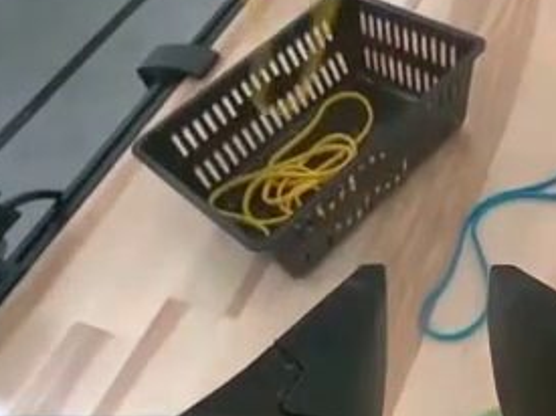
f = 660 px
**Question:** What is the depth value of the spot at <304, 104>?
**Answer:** 38.8 centimetres

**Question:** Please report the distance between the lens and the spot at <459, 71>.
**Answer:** 30.3 centimetres

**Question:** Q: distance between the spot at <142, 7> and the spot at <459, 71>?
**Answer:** 209.1 centimetres

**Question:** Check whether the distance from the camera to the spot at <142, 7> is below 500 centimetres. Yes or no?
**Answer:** yes

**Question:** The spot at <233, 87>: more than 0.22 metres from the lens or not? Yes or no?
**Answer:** yes

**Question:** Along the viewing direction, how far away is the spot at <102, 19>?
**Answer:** 227.1 centimetres

